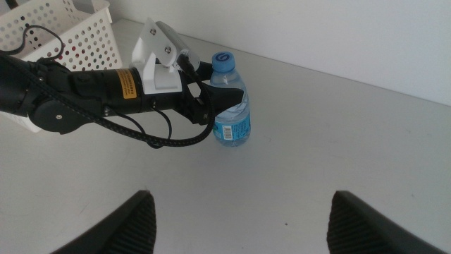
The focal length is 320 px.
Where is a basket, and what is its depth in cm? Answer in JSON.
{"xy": [83, 30], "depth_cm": 59.4}
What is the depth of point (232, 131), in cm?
50.8
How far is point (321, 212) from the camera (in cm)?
45.5
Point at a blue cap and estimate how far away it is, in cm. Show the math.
Location: (223, 59)
Endpoints: (212, 62), (235, 62)
Apparent span = 235 − 212 = 23 px
Real span ≈ 3.1 cm
Depth = focal length × real span / apparent span = 320 × 3.1 / 23 = 43.1 cm
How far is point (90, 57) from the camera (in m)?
0.635
